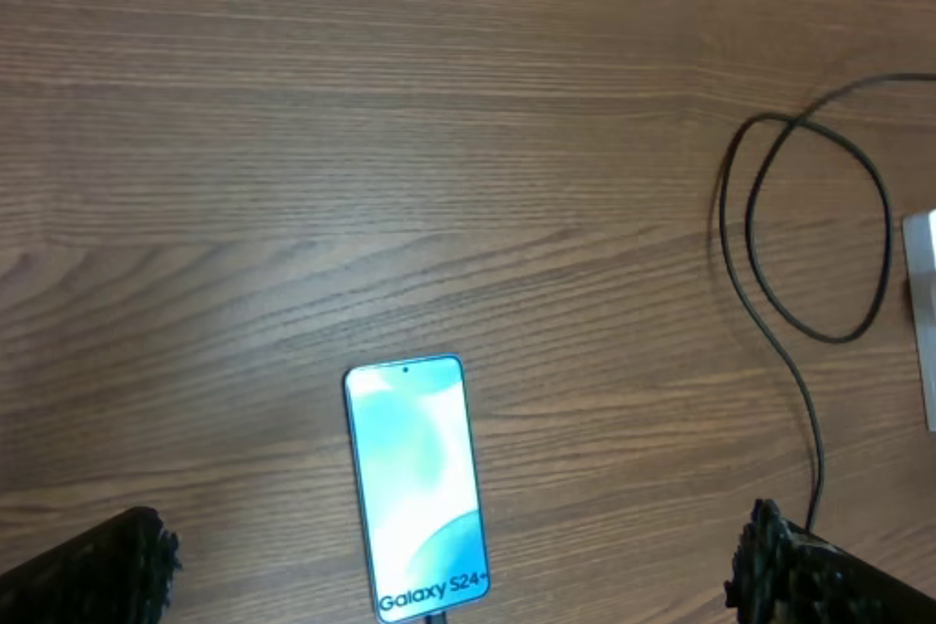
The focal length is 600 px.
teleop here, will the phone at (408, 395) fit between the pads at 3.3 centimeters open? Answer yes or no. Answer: No.
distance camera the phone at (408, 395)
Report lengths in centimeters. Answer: The phone at (408, 395) sits about 36.9 centimeters away.
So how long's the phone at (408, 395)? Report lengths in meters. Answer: around 0.157 meters
